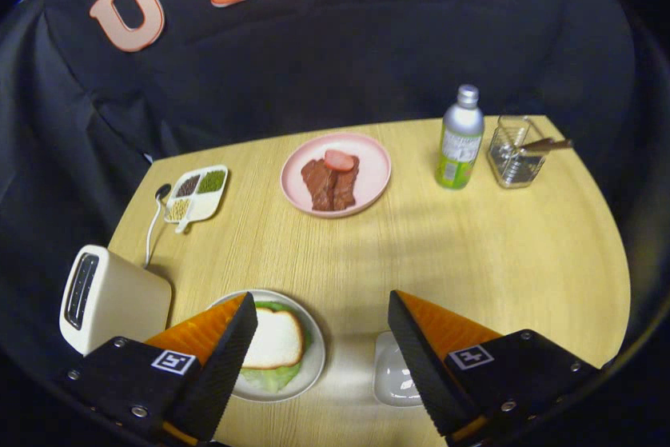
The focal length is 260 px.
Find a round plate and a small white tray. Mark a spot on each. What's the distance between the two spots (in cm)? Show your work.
Round plate: at (358, 145), depth ≈ 54.3 cm
Small white tray: at (202, 201), depth ≈ 53.1 cm
Offset across the image ≈ 36.4 cm
Depth offset = 54.3 − 53.1 = 1.2 cm
Total distance = √(offset across the image² + depth offset²) = √(36.4² + 1.2²) = 36.4 cm
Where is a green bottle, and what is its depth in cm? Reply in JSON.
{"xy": [464, 119], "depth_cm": 29.3}
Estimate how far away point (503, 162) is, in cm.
36.4
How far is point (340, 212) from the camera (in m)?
0.410
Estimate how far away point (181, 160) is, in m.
0.735
